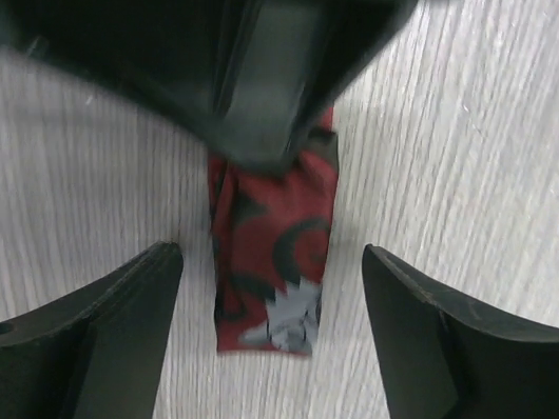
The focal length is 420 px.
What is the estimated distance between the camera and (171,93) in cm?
8.9

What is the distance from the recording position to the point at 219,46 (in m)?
0.079

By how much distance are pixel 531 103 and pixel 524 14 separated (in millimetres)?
31

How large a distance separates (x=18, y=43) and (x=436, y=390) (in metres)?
0.096

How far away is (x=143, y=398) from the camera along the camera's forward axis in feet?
0.361

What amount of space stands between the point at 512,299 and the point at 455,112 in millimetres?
91

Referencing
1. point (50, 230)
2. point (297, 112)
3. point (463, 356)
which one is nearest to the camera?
point (463, 356)

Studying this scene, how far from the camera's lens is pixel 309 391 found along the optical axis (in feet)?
0.621

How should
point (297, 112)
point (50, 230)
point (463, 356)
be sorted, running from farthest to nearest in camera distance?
1. point (50, 230)
2. point (297, 112)
3. point (463, 356)

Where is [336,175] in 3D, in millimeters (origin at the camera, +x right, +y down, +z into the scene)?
(18, -11, 131)

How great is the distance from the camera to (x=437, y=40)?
135mm

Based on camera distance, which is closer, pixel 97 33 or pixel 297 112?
pixel 97 33

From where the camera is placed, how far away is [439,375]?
80 mm

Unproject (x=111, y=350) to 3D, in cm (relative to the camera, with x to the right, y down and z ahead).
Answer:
(-3.6, 3.0, 8.8)

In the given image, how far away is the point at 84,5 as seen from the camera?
68 millimetres

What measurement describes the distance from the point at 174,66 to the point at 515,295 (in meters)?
0.171

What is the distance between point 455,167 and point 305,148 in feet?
0.208

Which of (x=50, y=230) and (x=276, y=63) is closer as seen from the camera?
(x=276, y=63)

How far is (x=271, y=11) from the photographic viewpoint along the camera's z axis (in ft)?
0.240

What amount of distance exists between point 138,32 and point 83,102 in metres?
0.068

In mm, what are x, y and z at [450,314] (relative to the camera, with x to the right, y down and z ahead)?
(34, 21, 83)

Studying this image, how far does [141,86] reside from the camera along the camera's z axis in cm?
8.4

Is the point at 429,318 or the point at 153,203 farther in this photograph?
the point at 153,203
